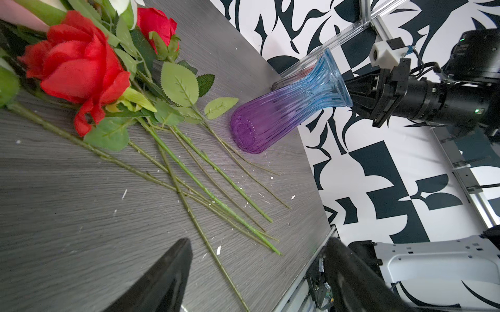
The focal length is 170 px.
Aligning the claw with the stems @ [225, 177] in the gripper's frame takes 5 cm left and 9 cm down.
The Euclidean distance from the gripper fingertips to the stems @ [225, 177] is 22 cm.
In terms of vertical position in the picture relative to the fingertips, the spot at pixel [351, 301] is further down.
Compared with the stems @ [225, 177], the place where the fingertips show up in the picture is lower.
